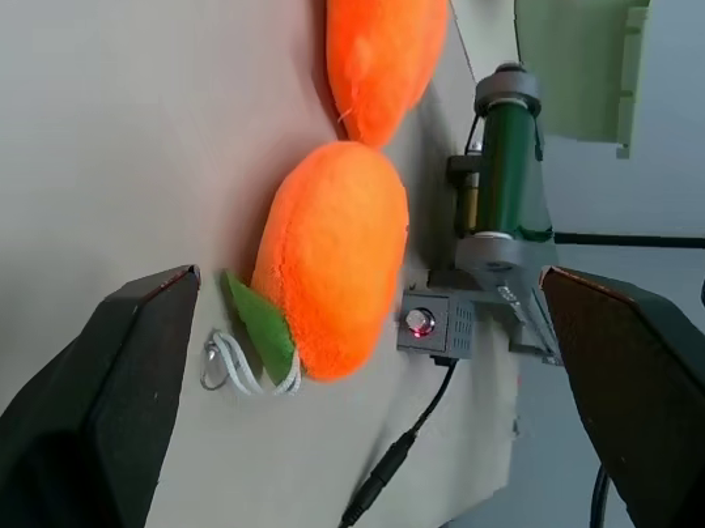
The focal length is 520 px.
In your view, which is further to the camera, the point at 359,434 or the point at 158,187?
the point at 359,434

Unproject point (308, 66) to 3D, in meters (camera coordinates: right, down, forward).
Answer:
(-0.018, -0.080, 0.207)

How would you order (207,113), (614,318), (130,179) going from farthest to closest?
(207,113)
(130,179)
(614,318)

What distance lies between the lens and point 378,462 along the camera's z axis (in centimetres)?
31.1

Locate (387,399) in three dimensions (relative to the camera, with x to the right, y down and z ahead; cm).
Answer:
(2.2, 8.4, 32.3)

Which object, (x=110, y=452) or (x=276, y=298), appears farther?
(x=276, y=298)

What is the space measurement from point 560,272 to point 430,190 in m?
0.268

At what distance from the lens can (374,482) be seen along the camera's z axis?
0.916 ft

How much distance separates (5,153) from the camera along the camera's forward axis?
0.345ft

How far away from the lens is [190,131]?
0.501 feet

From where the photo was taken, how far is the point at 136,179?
5.33 inches

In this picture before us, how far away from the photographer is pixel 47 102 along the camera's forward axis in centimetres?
11.2

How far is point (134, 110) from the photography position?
0.133 metres

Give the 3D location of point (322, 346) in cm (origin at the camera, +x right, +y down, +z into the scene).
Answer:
(-1.0, 2.8, 17.3)

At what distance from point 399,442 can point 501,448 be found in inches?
17.09

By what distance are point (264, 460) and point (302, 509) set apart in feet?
0.160

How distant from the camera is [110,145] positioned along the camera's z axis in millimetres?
128

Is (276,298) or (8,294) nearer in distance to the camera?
(8,294)

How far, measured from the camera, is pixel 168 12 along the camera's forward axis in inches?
5.57

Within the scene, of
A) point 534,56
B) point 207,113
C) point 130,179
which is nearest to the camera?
point 130,179

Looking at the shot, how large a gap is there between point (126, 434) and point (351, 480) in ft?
0.769

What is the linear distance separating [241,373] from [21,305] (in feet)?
0.272

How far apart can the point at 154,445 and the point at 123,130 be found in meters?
0.087
